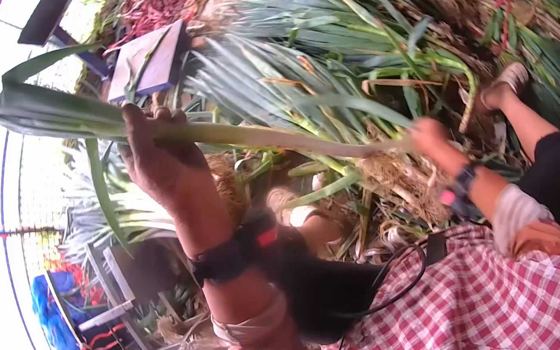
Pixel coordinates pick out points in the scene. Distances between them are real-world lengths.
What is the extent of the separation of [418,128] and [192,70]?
891mm

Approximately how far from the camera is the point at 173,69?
0.807 metres

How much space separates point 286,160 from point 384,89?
33.9cm

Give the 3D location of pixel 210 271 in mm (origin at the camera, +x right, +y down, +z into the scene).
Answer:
(-64, 89, 210)

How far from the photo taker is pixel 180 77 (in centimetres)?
80.7

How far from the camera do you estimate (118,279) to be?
1.781ft

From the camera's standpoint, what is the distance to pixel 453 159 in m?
0.345

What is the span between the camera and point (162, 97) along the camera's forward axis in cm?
84.1

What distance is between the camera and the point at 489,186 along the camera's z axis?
10.54 inches

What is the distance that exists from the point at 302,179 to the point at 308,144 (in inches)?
16.21

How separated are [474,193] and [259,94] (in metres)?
0.585

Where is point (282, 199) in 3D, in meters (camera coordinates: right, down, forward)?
(0.006, 0.066, 0.668)

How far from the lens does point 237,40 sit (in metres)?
0.713

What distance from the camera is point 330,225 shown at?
607mm

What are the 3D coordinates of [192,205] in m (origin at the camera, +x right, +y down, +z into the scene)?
(-0.074, 0.026, 0.198)

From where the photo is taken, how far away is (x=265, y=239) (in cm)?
22.8
